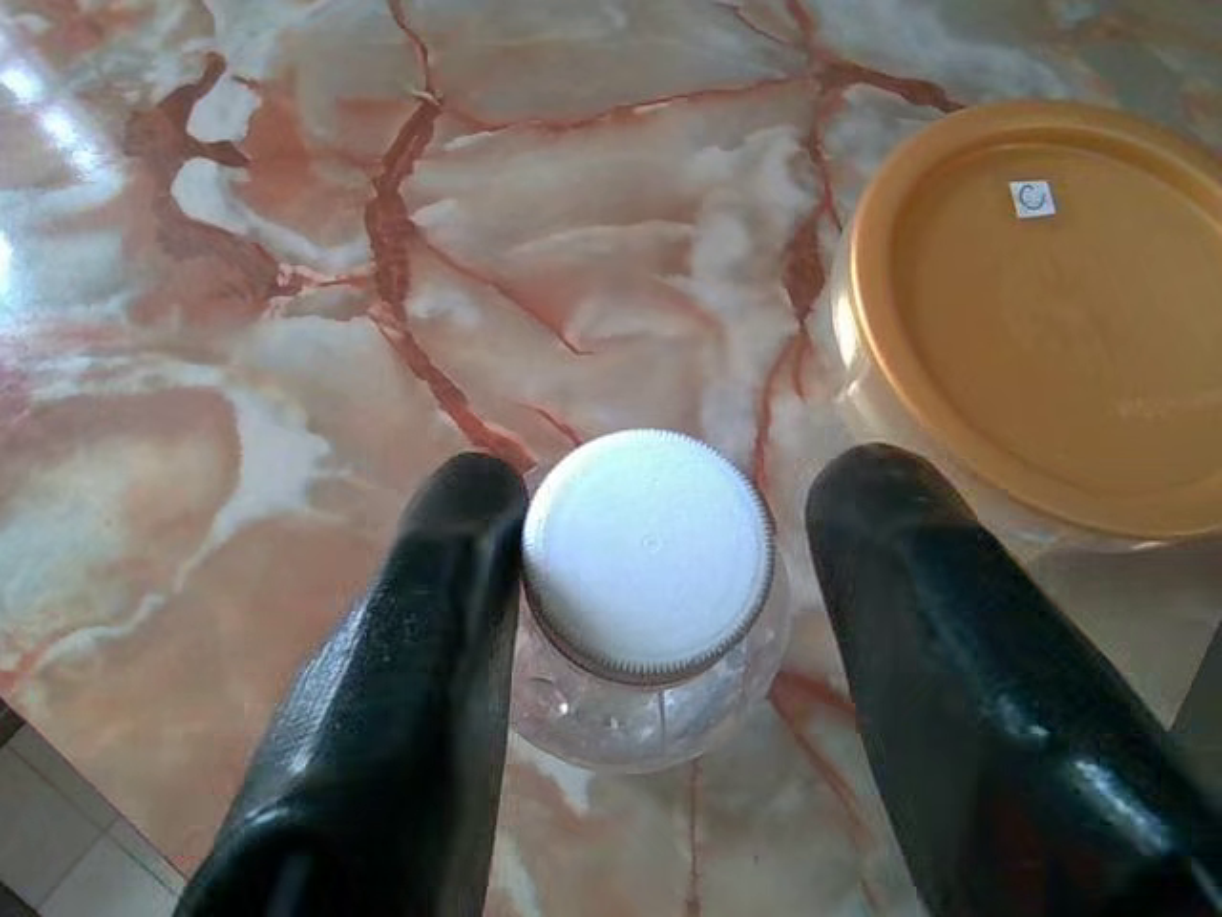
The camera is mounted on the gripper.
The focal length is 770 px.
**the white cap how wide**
about 3.0cm

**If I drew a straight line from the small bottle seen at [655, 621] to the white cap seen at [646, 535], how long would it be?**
about 1.0cm

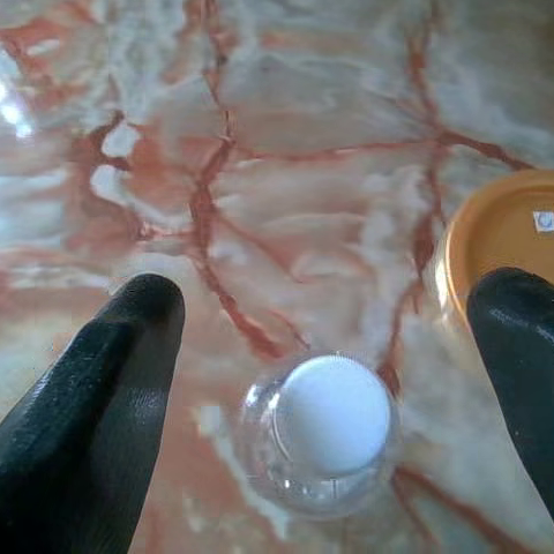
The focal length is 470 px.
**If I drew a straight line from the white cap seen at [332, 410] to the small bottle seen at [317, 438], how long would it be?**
about 0.8cm

